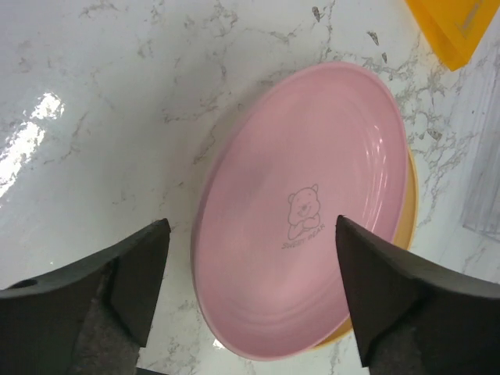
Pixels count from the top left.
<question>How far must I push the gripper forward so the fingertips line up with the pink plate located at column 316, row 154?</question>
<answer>8.4 cm</answer>
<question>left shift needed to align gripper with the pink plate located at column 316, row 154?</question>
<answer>no</answer>
